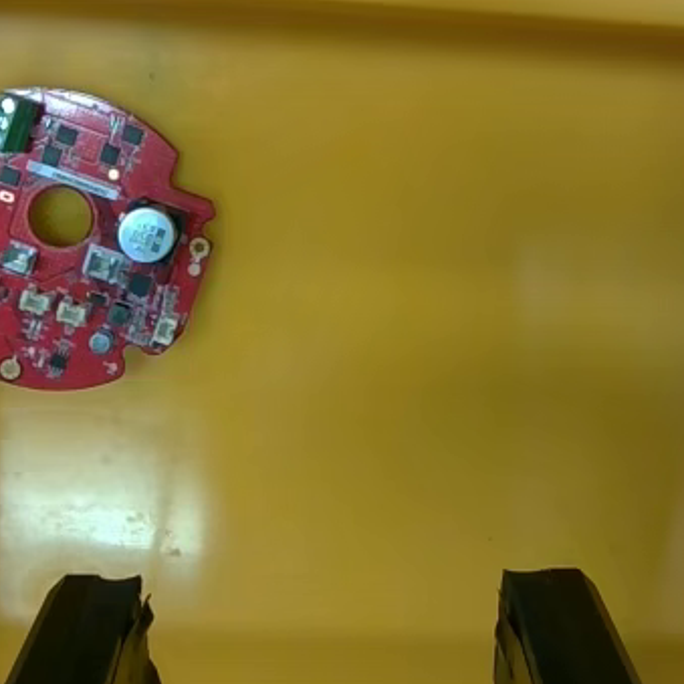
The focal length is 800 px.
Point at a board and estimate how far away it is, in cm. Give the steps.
Pixel: (47, 239)
Endpoints: (0, 378), (93, 98)
Span in pixels = √((93 − 0)² + (378 − 98)²) = 295 px
Actual span ≈ 9.0 cm
Distance from the camera = focal length × actual span ÷ span in pixels = 800 × 9.0 ÷ 295 = 24.4 cm
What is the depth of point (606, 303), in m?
0.26
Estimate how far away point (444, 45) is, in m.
0.23
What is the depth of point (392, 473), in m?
0.28
